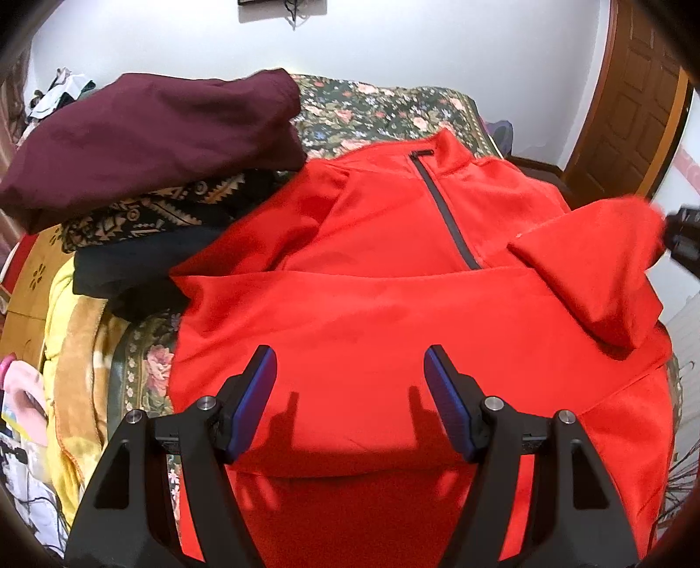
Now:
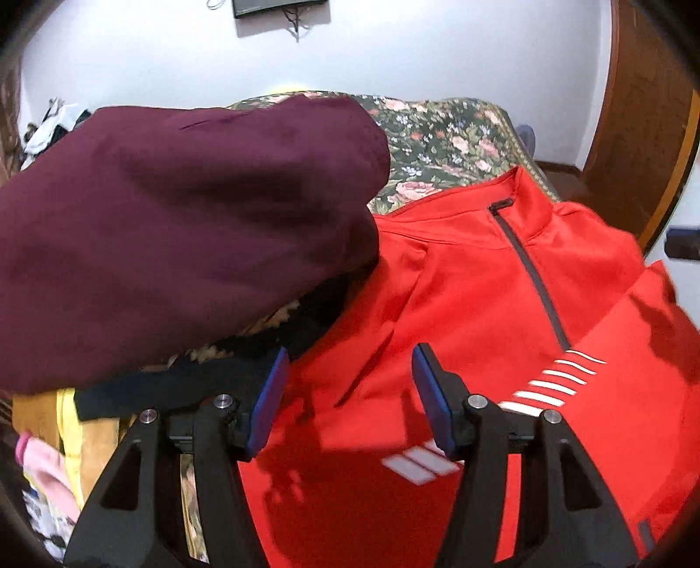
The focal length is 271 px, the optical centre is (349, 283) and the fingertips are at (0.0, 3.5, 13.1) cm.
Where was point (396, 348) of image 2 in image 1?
[318, 239]
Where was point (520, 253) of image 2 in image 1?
[429, 183]
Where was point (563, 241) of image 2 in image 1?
[473, 179]
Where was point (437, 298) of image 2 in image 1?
[353, 208]
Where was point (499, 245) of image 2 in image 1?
[410, 176]
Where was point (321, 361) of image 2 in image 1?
[249, 224]
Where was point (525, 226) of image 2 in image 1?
[439, 167]
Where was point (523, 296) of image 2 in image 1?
[425, 211]
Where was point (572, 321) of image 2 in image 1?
[471, 232]
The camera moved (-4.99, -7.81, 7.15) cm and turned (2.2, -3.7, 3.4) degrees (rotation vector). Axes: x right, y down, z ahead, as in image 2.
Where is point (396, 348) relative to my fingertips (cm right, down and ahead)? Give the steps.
Same point in image 1: (318, 239)
Lens distortion: small
Without the rotation = (318, 239) rotated by (-2.2, 3.7, -3.4) degrees = (334, 251)
Parallax in y = 251 - 348 = -97 px
Pixels from centre = 251 - 283 = -32 px
Depth = (focal length * move down - pixels from centre * move ahead) / parallax = (271 * (-7.81) - (-32) * 7.15) / (-97) = (-2116.51 - (-228.8)) / (-97) = -1887.71 / (-97) = 19.5 cm
Right of the camera: about 3.5 cm
Down from the camera: about 4.9 cm
From the fingertips = (right, down, depth) - fingertips = (3.5, 4.9, 19.5) - (0.0, 3.5, 13.1) = (3.5, 1.4, 6.4) cm
If I closed now, would that point be between the fingertips? no
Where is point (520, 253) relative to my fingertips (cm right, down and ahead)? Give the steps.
Same point in image 1: (429, 183)
Lens distortion: too large to triangulate
Estimated depth: about 20.0 cm
Right of the camera: about 14.9 cm
Down from the camera: about -2.6 cm
From the fingertips = (right, down, depth) - fingertips = (14.9, -2.6, 20.0) - (0.0, 3.5, 13.1) = (14.9, -6.1, 6.9) cm
If I closed now, would that point be between the fingertips? no
